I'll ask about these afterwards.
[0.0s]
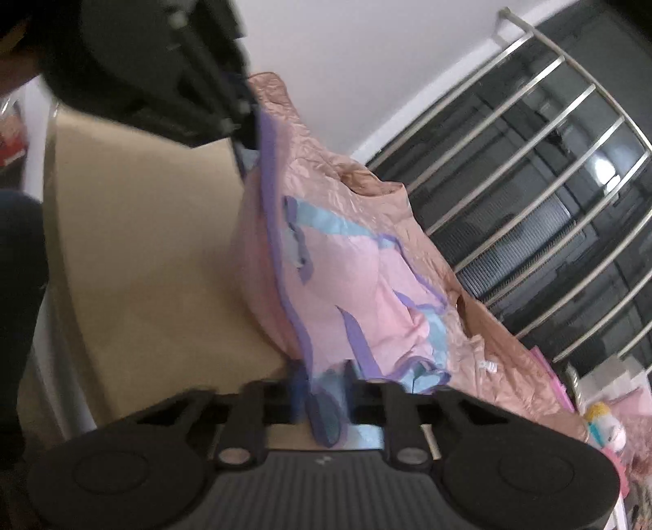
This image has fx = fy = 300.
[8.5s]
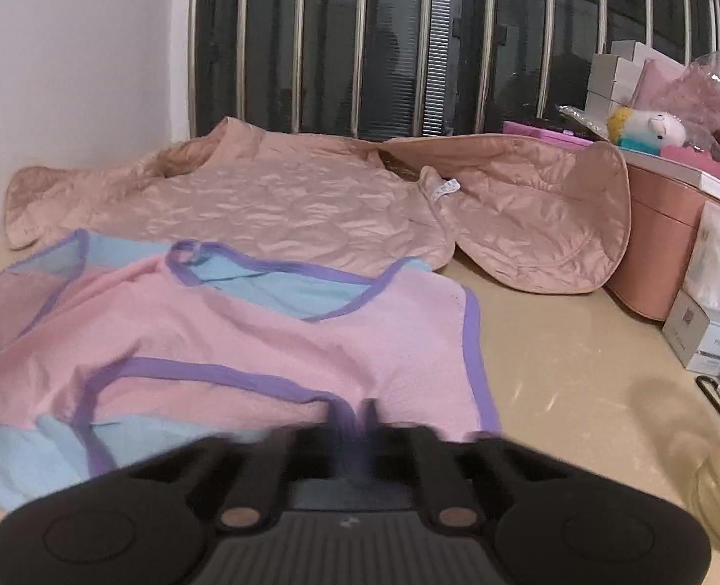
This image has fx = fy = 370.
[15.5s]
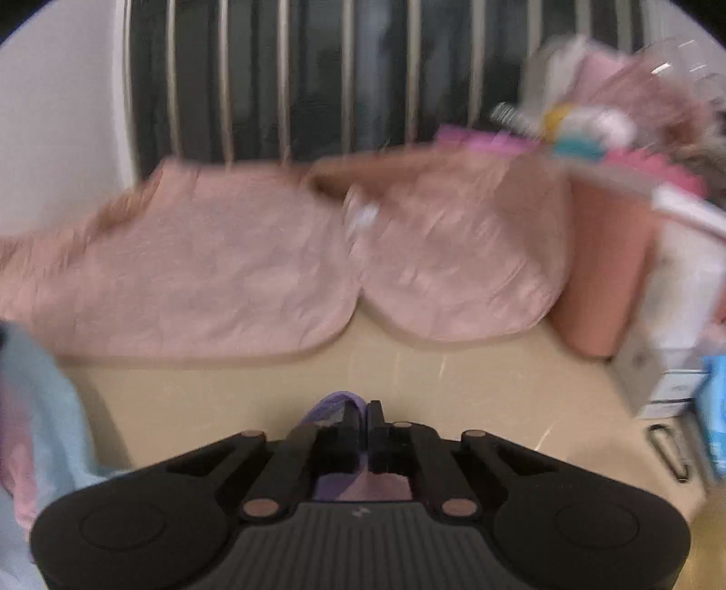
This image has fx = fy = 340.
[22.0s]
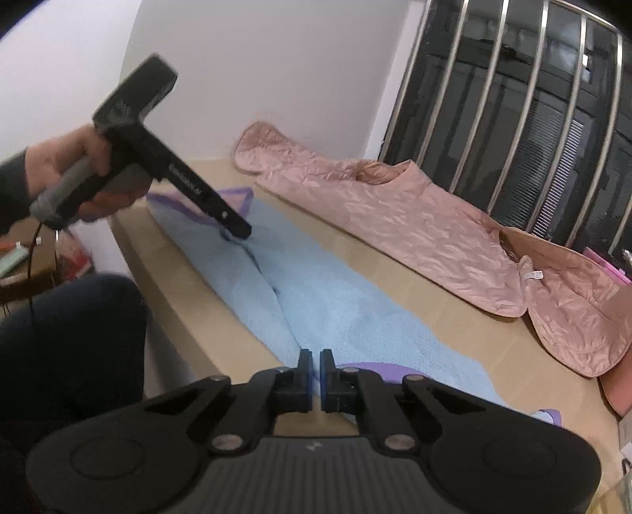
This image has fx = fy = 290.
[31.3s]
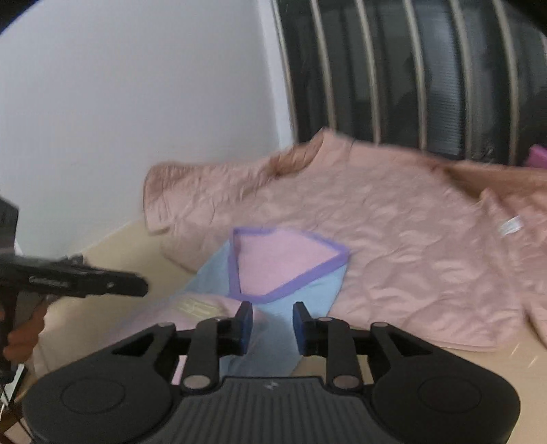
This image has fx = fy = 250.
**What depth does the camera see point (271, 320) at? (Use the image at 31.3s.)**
227 mm.

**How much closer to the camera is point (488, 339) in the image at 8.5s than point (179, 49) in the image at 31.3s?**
246 mm.

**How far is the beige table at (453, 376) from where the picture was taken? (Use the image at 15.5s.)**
230 mm.

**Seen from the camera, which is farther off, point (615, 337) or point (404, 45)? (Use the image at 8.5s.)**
Point (404, 45).

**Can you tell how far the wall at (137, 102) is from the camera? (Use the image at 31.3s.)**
462 mm.

